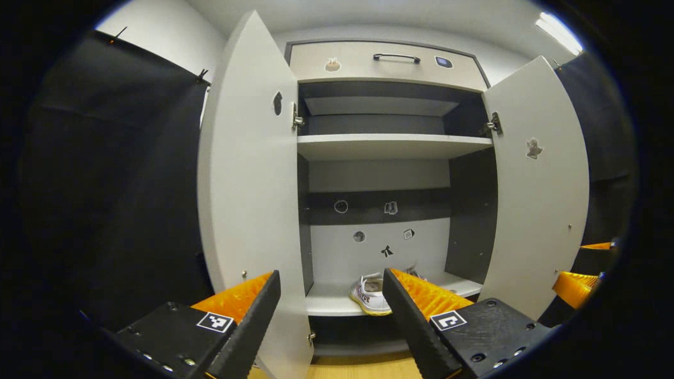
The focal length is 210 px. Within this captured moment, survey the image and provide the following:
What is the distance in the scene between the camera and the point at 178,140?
0.75 m

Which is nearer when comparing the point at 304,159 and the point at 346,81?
the point at 346,81

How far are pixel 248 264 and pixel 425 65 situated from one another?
56.6 centimetres

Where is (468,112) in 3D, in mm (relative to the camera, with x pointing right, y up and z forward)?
(388, 257, 470)

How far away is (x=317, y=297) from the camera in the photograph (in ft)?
1.68

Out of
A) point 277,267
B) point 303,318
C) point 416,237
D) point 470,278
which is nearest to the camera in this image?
point 277,267

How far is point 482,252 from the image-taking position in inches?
16.93

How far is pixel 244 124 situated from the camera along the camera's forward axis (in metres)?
0.18

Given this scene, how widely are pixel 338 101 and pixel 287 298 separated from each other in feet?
1.74

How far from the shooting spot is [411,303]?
0.300 ft

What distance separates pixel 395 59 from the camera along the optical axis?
381 mm

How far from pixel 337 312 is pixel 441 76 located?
700 millimetres

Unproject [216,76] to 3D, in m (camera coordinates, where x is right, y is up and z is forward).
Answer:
(-0.109, 0.115, 0.133)

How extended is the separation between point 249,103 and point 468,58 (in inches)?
24.43

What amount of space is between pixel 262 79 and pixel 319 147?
0.23 metres

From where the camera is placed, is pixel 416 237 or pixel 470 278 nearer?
pixel 470 278

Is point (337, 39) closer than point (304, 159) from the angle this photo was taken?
Yes

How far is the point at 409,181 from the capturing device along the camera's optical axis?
25.41 inches

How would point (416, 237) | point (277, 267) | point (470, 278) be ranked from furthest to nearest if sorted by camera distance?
point (416, 237) > point (470, 278) > point (277, 267)

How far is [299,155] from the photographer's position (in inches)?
19.95

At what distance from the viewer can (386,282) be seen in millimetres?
136

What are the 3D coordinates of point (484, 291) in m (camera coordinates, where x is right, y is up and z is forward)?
(0.387, -0.308, 0.366)

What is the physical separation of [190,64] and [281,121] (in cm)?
124.2
